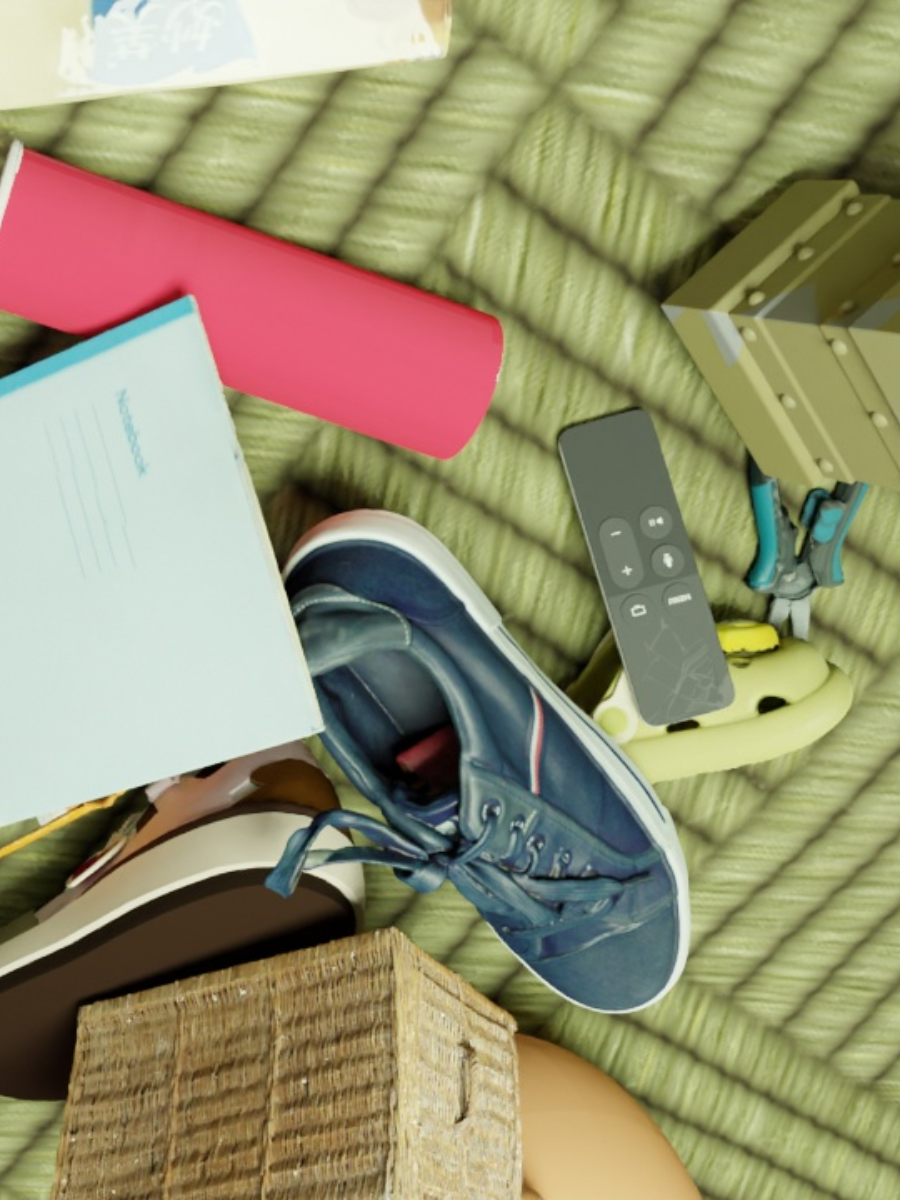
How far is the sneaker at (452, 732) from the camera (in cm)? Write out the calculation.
Edges: (314, 528), (647, 1006)
Physical span parallel to the image plane: about 25.5 cm
Apparent span = sqrt((647 - 314)^2 + (1006 - 528)^2) = 583 px
Focal length: about 1530 px
Depth = focal length * physical span / apparent span = 1530 * 25.5 / 583 = 66.9 cm
